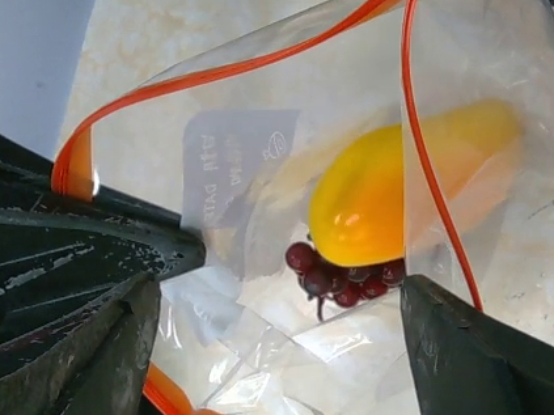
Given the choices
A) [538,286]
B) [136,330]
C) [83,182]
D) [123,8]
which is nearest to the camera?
[136,330]

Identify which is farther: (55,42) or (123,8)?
(55,42)

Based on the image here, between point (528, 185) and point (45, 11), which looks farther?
point (45, 11)

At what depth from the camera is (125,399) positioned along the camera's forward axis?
0.12 metres

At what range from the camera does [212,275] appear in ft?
0.67

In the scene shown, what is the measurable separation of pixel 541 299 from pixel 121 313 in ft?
0.92

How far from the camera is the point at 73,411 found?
0.09 meters

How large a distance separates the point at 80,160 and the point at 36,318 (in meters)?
0.06

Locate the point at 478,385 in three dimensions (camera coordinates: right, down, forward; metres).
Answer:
(0.037, 0.033, 0.092)

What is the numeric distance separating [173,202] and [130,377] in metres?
0.06

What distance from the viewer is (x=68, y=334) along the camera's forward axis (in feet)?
0.32

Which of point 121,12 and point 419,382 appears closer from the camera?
point 419,382

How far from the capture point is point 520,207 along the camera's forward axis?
0.32m

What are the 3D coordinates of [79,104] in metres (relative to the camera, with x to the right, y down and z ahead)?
(-0.223, -0.117, 0.587)

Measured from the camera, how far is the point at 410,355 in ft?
0.47

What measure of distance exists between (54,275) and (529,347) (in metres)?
0.13

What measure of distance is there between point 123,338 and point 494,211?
0.897ft

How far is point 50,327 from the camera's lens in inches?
4.02

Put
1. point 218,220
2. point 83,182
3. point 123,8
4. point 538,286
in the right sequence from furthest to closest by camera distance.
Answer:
1. point 123,8
2. point 538,286
3. point 218,220
4. point 83,182

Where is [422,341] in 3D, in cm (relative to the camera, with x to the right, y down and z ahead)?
(3.7, 3.4, 12.9)

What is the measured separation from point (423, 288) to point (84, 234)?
0.322 ft

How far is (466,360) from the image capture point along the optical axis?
97mm

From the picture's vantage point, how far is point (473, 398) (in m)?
0.09
